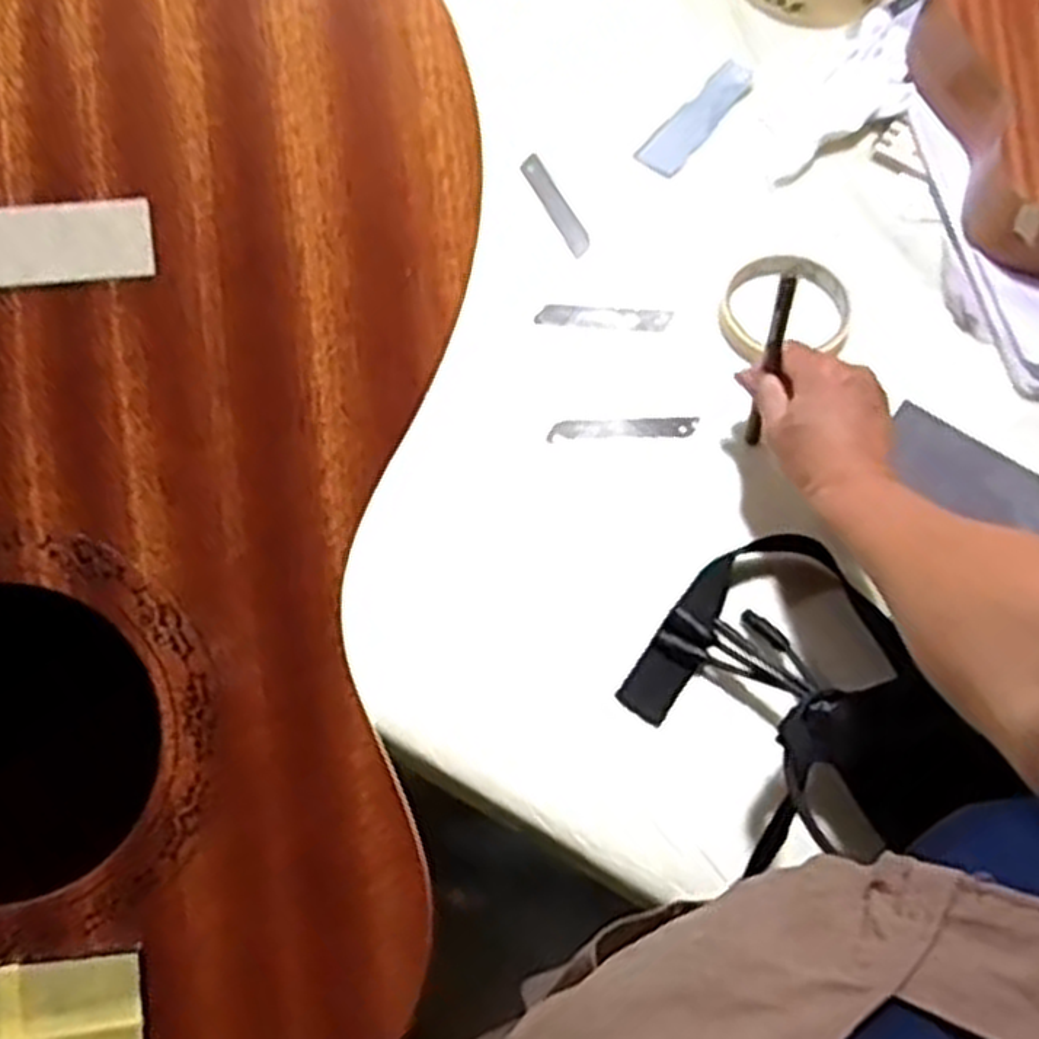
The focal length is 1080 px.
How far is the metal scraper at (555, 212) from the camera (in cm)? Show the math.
Endpoints: (526, 157), (585, 253)
Real size ≈ 8.2 cm
Size in the image = √((585 − 526)² + (253 − 157)²) = 113 px
Distance = focal length × real size ÷ size in the image = 1080 × 8.2 ÷ 113 = 78.4 cm
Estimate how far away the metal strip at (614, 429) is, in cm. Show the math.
Endpoints: (548, 431), (696, 426)
Real size ≈ 9.6 cm
Size in the image = √((696 − 548)² + (431 − 426)²) = 148 px
Distance = focal length × real size ÷ size in the image = 1080 × 9.6 ÷ 148 = 70.1 cm
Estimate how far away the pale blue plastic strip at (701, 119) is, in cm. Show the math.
Endpoints: (744, 66), (649, 169)
Real size ≈ 10.7 cm
Size in the image = √((744 − 649)² + (169 − 66)²) = 140 px
Distance = focal length × real size ÷ size in the image = 1080 × 10.7 ÷ 140 = 82.5 cm
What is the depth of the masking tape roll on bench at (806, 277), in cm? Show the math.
Endpoints: (716, 310), (852, 310)
Real size ≈ 9.1 cm
Size in the image = 852 − 716 = 136 px
Distance = focal length × real size ÷ size in the image = 1080 × 9.1 ÷ 136 = 72.3 cm
